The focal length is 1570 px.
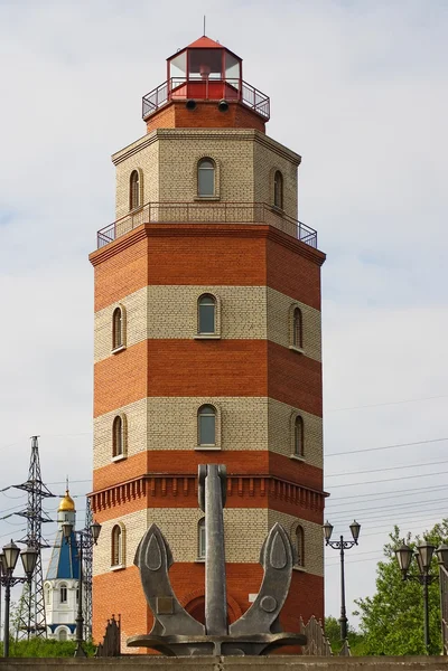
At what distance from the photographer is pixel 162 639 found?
92.3ft

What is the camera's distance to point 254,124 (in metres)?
50.0

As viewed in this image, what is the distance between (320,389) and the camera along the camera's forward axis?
49.0 meters

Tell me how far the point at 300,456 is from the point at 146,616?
692 cm

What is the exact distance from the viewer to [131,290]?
155ft

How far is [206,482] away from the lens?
30.4m

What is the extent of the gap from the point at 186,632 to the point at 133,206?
22.9 m

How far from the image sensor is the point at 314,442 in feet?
158

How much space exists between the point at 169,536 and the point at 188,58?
15.6 metres

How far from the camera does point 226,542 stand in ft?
147

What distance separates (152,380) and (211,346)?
200cm

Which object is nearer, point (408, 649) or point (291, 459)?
point (291, 459)

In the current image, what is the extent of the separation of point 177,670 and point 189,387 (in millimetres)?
24734

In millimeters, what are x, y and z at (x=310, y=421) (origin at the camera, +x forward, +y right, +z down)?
(48188, 2658, 2624)

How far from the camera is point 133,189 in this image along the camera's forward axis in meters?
49.5

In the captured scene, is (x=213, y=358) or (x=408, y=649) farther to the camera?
(x=408, y=649)

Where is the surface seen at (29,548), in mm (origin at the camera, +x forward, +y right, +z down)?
(36812, -4546, 4992)

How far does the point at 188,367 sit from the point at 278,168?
769 centimetres

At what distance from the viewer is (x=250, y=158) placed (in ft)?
158

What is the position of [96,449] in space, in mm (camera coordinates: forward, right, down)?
(48031, -3881, 3470)
